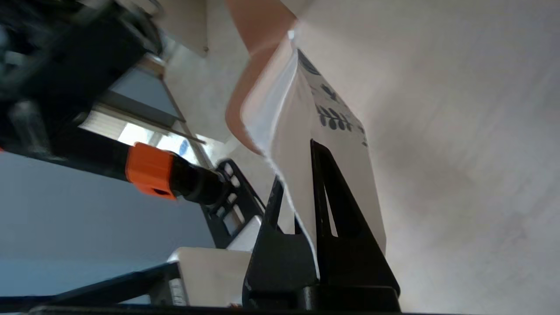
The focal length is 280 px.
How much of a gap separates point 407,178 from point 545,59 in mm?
134

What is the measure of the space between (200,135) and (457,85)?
2.129 m

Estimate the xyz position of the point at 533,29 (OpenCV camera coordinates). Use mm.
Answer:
(200, -101, 222)

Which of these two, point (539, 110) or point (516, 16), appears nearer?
point (539, 110)

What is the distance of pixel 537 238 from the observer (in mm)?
182

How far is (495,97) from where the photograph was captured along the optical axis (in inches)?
8.93

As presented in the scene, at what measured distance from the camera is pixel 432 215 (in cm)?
23.2

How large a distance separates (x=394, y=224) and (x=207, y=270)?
24.9cm

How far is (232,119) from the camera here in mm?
1063

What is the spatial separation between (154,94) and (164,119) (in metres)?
0.349

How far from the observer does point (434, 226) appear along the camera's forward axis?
8.96 inches

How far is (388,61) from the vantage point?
31.0 cm

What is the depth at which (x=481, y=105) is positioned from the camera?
23.3 centimetres

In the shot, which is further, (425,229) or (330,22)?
(330,22)

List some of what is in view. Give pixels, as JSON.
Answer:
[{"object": "printed bag", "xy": [289, 113]}]

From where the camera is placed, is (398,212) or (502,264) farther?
(398,212)

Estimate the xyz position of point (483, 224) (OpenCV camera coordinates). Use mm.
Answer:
(148, 50, 205)

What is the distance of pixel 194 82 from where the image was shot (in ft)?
8.595
